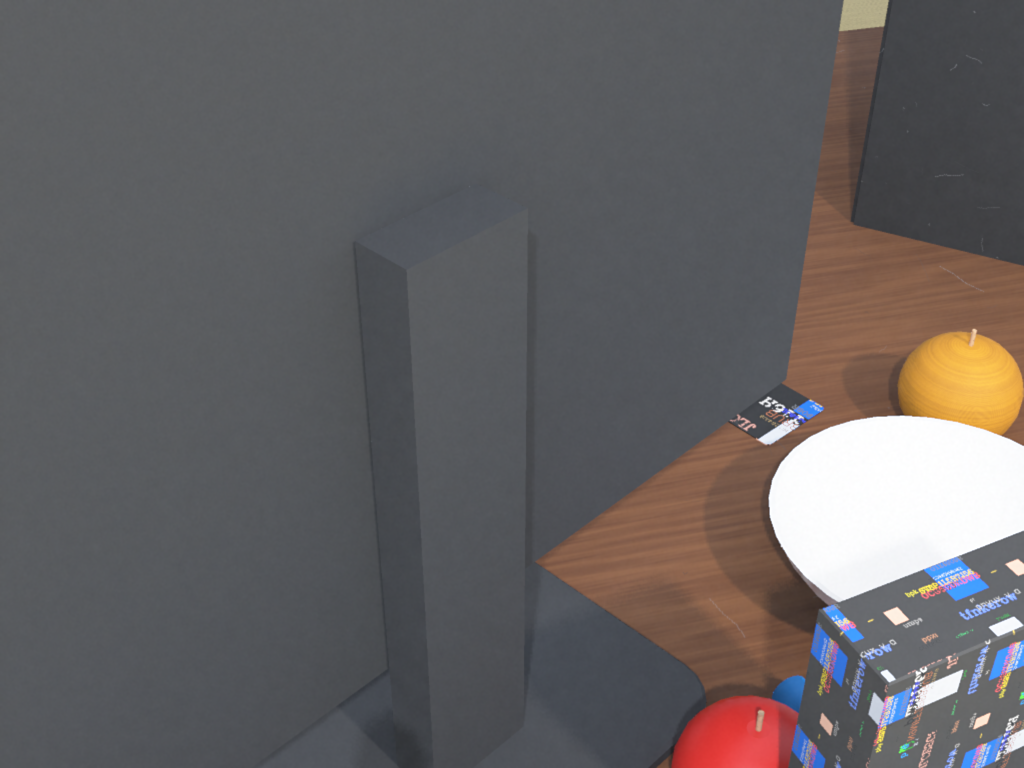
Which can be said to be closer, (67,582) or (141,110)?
(141,110)

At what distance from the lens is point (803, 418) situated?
0.815 meters

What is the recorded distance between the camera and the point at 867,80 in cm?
120.8

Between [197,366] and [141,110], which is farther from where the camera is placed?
[197,366]

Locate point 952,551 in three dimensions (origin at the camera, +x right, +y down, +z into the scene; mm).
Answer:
(235, 89, 718)

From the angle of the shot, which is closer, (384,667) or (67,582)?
(67,582)

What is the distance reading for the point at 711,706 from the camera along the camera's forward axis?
574 mm

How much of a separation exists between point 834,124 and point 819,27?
56.1 centimetres

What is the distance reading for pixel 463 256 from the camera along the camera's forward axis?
0.442m

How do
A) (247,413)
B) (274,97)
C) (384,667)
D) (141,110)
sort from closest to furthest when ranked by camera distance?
(141,110)
(274,97)
(247,413)
(384,667)

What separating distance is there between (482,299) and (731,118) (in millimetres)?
177

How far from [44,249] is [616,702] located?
37.1 cm

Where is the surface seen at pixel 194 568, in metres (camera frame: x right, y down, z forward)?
(-0.106, 0.062, 0.452)

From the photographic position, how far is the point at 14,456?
1.243 feet

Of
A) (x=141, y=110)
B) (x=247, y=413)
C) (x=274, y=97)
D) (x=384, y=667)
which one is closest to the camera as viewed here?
(x=141, y=110)

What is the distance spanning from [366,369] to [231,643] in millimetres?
111

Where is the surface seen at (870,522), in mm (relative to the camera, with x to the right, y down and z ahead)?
(195, 75, 735)

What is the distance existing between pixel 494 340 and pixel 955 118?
0.569 metres

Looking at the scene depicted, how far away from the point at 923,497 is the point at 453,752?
1.029ft

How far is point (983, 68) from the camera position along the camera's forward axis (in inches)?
35.25

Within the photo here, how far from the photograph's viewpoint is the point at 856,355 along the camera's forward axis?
0.869 metres

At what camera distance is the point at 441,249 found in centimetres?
43.5

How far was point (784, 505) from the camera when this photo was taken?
0.702 meters
